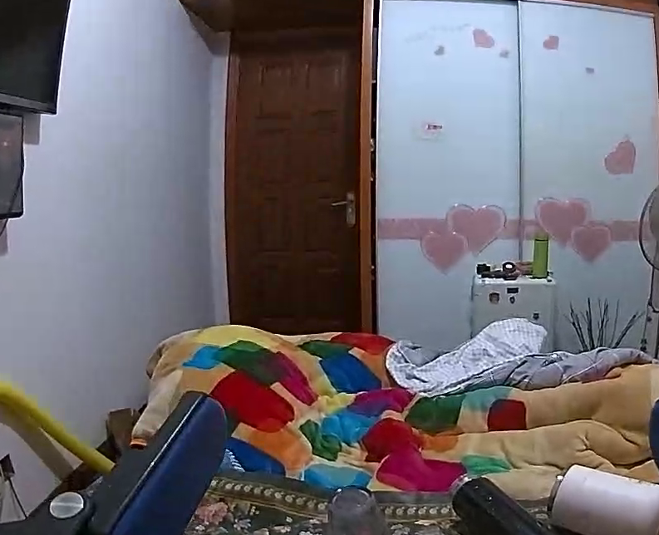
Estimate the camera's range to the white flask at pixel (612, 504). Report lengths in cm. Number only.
45
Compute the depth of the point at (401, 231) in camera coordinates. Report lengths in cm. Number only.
234
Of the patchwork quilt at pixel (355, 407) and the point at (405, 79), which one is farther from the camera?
point at (405, 79)
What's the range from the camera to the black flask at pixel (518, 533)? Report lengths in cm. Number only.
45
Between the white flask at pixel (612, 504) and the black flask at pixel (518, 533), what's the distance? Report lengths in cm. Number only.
11
